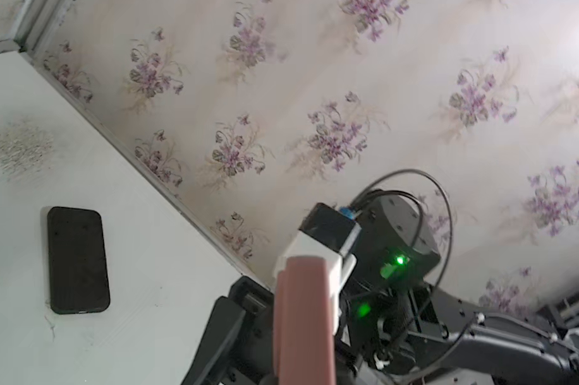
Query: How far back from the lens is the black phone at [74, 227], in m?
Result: About 0.621 meters.
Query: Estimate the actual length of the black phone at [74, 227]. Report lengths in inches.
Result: Best guess, 5.8 inches.
